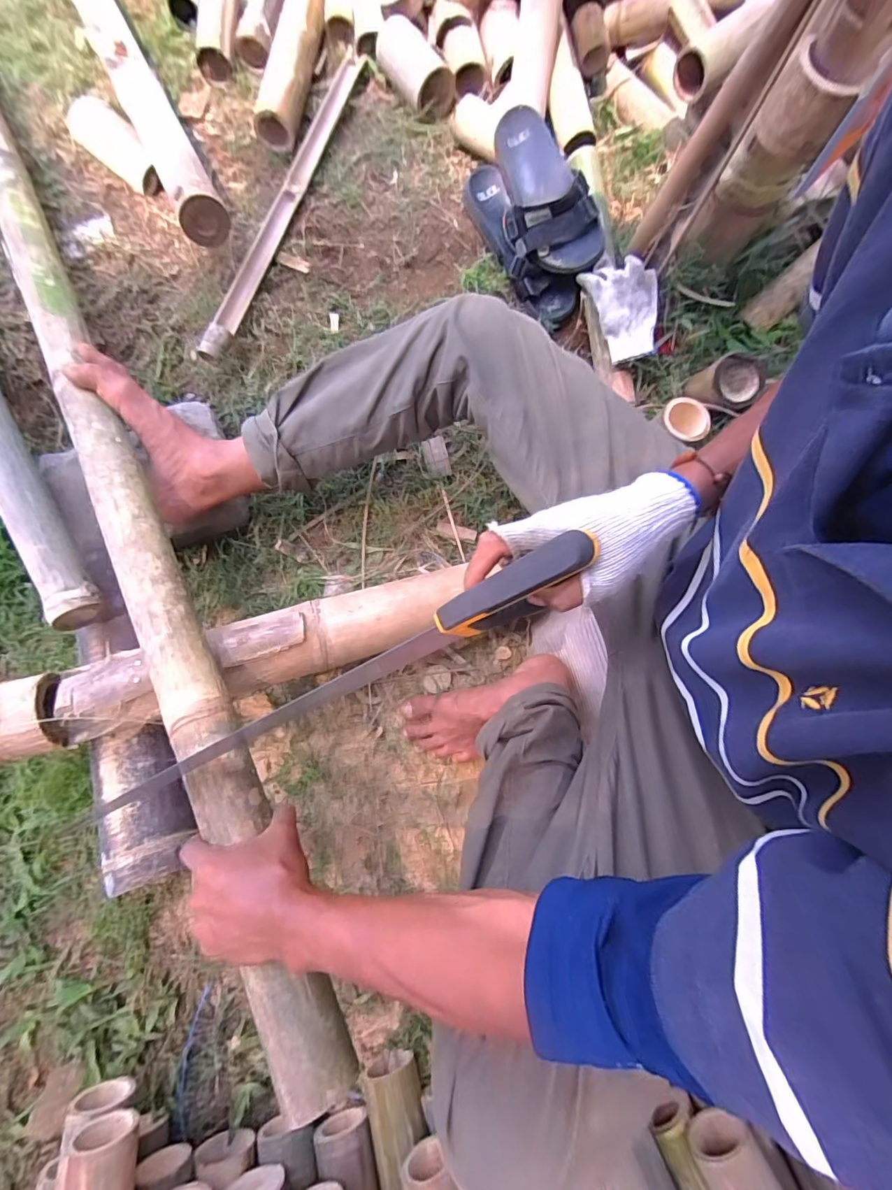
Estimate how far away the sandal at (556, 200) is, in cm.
78.0
